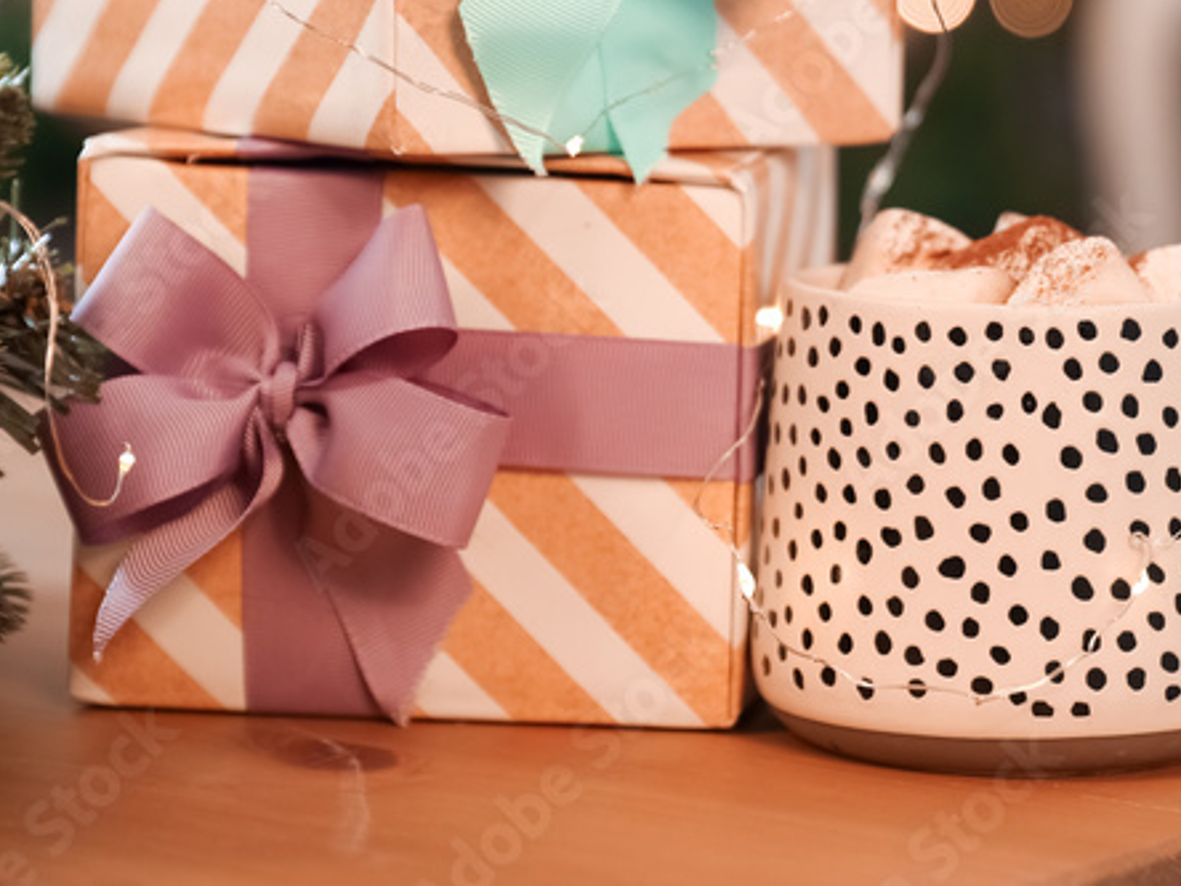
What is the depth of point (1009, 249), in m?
1.213
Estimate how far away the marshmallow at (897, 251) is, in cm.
121.5
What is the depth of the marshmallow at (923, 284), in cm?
119.6
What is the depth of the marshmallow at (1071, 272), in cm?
119.6
